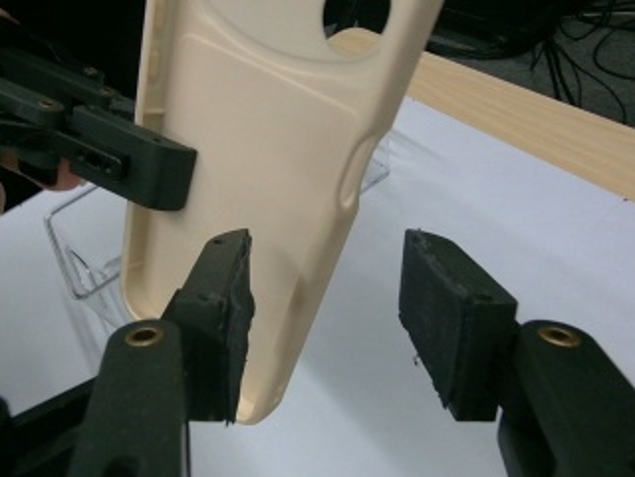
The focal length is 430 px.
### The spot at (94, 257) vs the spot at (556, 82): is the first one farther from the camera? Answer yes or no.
no

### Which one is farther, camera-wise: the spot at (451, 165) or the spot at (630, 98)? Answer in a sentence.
That would be the spot at (630, 98).

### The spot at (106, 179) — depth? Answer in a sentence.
It's 134 mm away.

